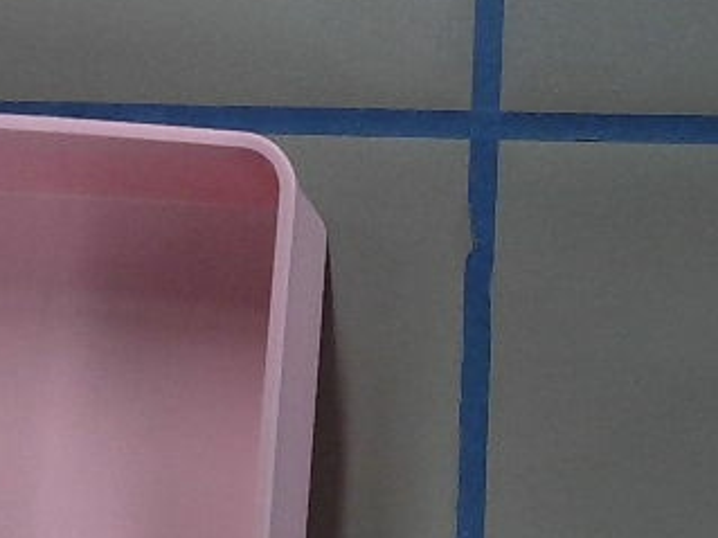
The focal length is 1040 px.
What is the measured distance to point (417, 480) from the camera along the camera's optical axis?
36.6cm

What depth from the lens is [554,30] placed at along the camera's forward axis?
1.193 ft

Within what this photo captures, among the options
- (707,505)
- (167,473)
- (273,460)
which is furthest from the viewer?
(167,473)

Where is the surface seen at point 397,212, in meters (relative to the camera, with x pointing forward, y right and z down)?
(0.370, 0.014, -0.020)

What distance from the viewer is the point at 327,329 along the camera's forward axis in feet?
1.218

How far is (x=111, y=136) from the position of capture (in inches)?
11.00

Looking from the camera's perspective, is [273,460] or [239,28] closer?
[273,460]

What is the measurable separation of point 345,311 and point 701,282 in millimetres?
125

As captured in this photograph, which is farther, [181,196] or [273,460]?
[181,196]

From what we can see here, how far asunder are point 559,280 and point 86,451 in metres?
0.178

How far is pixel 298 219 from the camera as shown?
283mm

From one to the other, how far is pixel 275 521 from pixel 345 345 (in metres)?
0.097

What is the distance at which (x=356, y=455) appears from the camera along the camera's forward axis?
1.210ft

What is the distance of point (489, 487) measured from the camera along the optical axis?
0.363 metres

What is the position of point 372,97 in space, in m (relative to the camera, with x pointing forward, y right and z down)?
(0.372, 0.005, -0.061)

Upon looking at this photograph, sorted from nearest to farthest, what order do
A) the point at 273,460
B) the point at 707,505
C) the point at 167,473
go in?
the point at 273,460
the point at 707,505
the point at 167,473

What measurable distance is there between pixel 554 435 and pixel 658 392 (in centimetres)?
3.9

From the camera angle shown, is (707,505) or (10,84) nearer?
(707,505)

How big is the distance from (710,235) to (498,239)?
0.241ft

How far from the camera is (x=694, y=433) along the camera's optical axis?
35.4 cm

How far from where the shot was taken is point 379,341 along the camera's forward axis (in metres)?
0.369

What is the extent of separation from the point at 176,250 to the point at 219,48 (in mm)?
75

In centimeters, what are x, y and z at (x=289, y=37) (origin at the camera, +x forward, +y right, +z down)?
(37.7, -2.5, -8.4)
